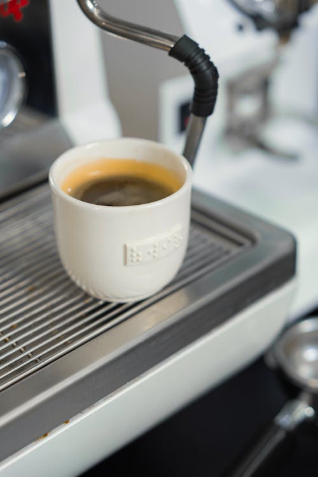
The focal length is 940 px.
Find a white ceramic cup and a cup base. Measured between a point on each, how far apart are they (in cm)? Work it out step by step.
White ceramic cup: pixel (121, 231), depth ≈ 50.8 cm
Cup base: pixel (124, 299), depth ≈ 54.4 cm
Difference across the image ≈ 3.9 cm
Depth difference = 54.4 - 50.8 = 3.6 cm
Straight-line distance = √(difference across the image² + depth difference²) = √(3.9² + 3.6²) = 5.3 cm
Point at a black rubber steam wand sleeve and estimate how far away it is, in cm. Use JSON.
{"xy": [198, 75], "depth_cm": 52.6}
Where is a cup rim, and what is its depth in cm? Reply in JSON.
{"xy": [119, 207], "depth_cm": 50.1}
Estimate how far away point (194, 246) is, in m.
0.598
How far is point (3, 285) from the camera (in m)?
0.554
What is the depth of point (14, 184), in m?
0.625
